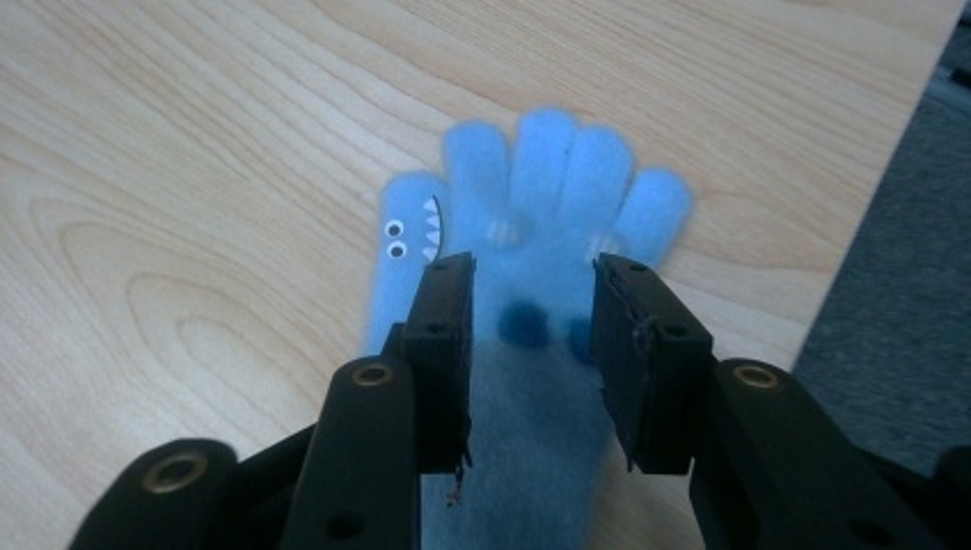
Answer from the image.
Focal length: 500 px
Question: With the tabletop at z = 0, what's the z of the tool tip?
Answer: 1.1 in

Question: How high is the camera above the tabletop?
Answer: 5.4 in

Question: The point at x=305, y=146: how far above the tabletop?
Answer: 0.0 in

